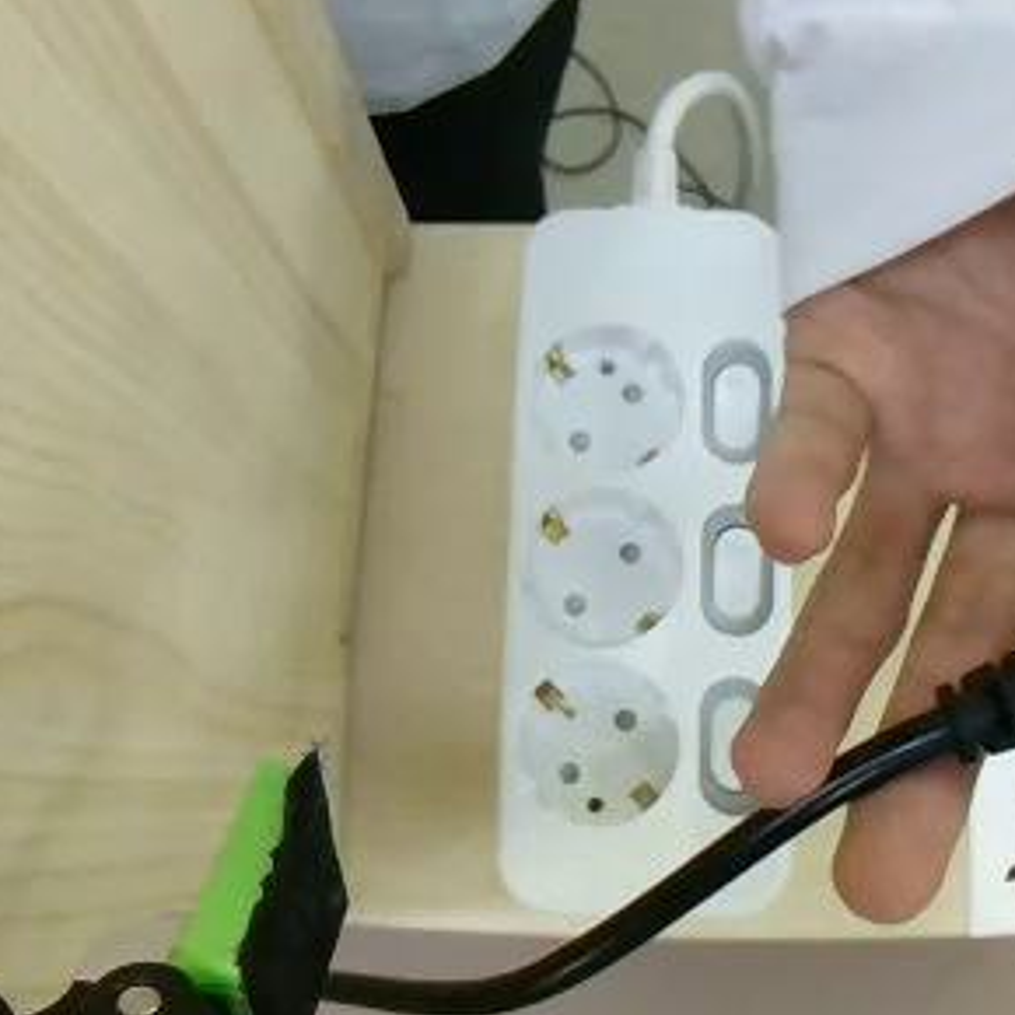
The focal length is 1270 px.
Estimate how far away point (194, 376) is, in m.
0.21
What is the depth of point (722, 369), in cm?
31.3
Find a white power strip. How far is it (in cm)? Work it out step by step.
Position in the image: (642, 589)
Opposite edges: (508, 553), (774, 566)
Size in pixels = sqrt((774 - 508)^2 + (566 - 553)^2) = 266 px
Real size ≈ 6.4 cm
Distance = focal length * real size / size in pixels = 1270 * 6.4 / 266 = 30.6 cm
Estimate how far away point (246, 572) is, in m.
0.24
